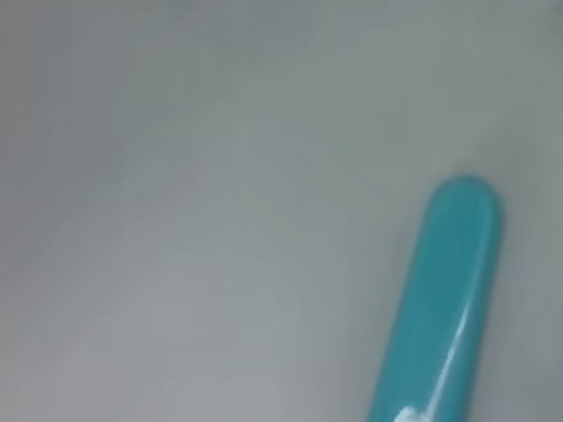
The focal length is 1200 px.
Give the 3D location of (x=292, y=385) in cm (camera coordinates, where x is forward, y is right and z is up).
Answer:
(23.4, 0.2, -3.3)

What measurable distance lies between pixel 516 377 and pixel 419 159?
1.75 inches

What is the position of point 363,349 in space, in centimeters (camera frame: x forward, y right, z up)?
(23.0, 1.6, -2.6)

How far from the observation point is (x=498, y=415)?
0.22m

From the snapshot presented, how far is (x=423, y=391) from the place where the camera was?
22.0 centimetres

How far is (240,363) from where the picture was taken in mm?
237

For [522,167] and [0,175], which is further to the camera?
[0,175]

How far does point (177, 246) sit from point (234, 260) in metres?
0.01

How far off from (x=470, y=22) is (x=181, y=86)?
0.06 metres

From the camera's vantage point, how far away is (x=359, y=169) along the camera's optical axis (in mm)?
232

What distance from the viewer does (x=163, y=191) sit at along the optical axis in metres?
0.24

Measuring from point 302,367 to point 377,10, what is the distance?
0.07 meters

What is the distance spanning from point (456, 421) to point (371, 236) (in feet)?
0.12

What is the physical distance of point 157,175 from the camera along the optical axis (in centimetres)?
24.5

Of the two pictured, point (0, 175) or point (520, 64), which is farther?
point (0, 175)

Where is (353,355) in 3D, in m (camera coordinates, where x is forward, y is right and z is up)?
(0.230, 0.014, -0.027)

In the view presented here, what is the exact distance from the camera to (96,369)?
0.25 m

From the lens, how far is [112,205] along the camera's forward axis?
0.25m

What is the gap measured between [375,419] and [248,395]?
0.03 m

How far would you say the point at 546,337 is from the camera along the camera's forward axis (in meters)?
0.22
